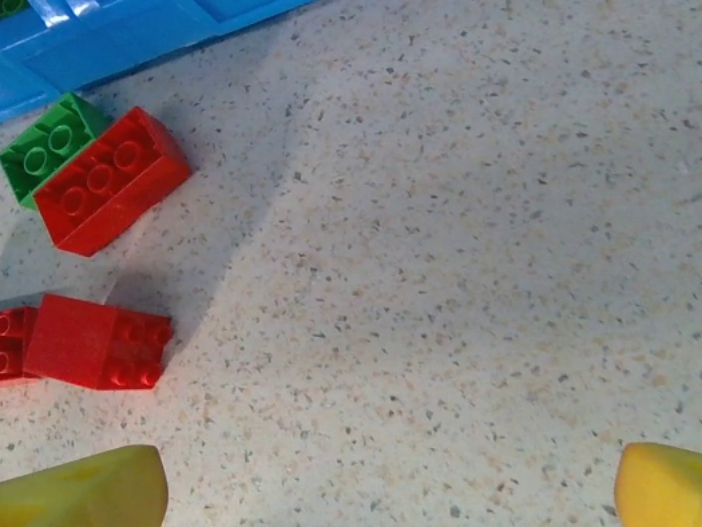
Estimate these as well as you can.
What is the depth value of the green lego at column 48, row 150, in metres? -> 0.250 m.
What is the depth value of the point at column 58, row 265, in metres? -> 0.259 m.
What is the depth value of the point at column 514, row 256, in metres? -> 0.188 m.
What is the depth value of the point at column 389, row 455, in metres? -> 0.188 m.
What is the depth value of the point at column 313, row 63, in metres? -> 0.235 m.
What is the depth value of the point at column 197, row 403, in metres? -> 0.218 m.
